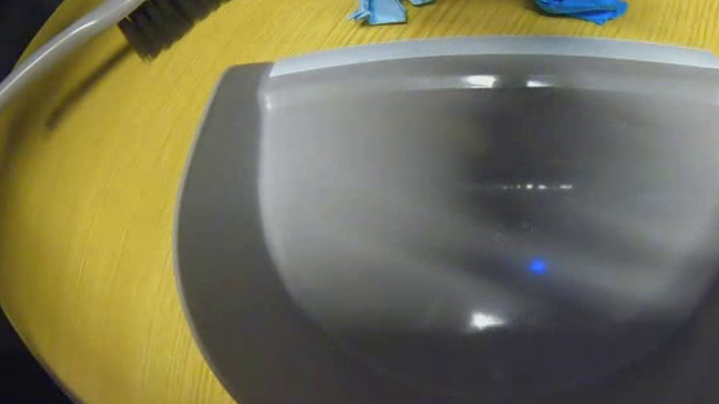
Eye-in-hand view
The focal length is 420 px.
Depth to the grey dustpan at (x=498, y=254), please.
12.5 cm.
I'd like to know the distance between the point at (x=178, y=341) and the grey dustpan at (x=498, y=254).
14.8 cm.
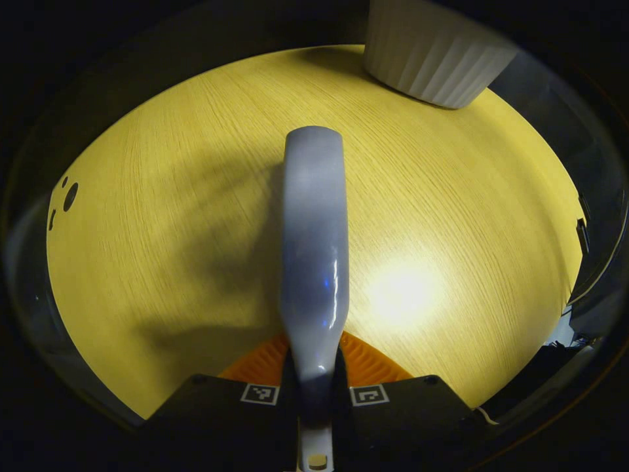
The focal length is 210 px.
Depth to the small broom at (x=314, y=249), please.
10.3 cm.
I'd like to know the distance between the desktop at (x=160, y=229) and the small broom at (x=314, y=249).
15.1 cm.
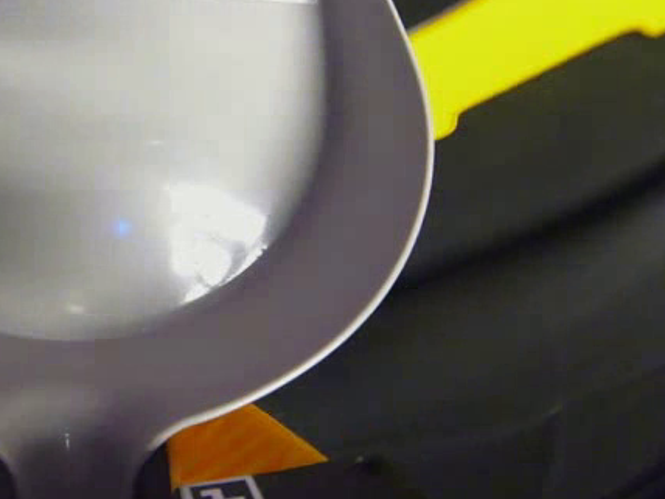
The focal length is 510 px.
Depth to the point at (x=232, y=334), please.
13.1 cm.
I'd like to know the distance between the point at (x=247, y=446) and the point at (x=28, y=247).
8.5 cm.
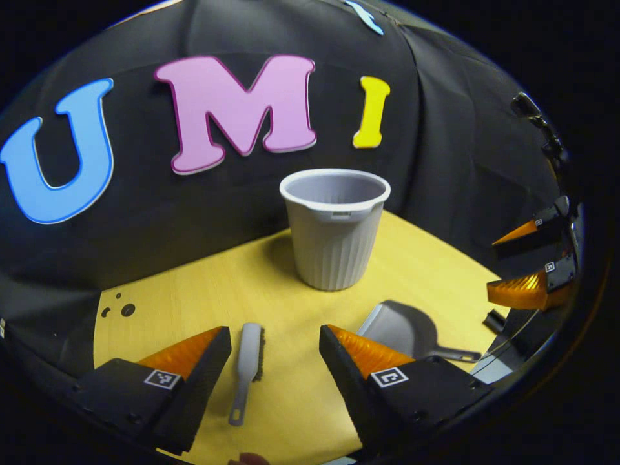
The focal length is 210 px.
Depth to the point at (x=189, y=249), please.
43.0 cm.
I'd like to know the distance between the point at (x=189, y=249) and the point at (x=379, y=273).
45.2 cm.
